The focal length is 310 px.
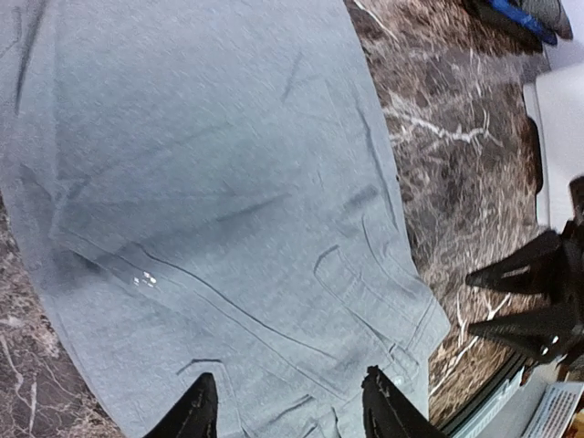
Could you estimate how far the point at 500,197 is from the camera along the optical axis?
0.997 feet

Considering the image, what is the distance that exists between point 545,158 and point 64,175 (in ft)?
1.715

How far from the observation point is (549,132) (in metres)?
0.310

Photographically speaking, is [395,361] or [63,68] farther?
[395,361]

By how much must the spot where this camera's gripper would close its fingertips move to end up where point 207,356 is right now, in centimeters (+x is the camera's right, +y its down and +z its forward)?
(-4.7, 2.6, 7.6)

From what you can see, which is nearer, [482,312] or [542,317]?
[542,317]

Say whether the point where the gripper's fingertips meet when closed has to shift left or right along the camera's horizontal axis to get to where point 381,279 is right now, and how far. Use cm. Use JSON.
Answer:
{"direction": "right", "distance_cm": 7.0}

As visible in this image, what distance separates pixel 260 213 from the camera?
176mm

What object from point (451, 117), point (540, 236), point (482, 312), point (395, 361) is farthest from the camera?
point (482, 312)

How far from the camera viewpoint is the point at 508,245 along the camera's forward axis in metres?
0.321

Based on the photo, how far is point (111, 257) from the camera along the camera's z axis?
142 millimetres

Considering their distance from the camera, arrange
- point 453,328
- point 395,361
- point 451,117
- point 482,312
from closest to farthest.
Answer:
point 395,361 < point 451,117 < point 453,328 < point 482,312

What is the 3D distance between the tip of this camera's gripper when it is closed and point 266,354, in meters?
0.098

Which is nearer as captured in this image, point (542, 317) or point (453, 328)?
point (542, 317)

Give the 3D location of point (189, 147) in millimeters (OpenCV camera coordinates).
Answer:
(-49, -38, 154)

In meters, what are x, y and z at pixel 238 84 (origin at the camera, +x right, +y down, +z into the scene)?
(-0.026, -0.077, 0.165)

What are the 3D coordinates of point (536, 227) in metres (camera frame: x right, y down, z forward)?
(0.380, 0.011, 0.366)

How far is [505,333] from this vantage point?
0.565 ft

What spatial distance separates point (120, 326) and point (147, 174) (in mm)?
81

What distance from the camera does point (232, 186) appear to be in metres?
0.167

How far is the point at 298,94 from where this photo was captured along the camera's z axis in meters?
0.182

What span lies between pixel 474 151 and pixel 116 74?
31.4 cm

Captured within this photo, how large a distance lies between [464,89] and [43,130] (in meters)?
0.352

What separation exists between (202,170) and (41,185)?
3.41 inches

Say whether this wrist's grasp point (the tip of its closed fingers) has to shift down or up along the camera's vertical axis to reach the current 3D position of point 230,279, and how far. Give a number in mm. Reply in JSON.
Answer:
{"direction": "up", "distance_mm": 21}

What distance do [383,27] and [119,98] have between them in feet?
0.686

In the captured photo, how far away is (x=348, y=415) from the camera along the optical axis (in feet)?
0.717
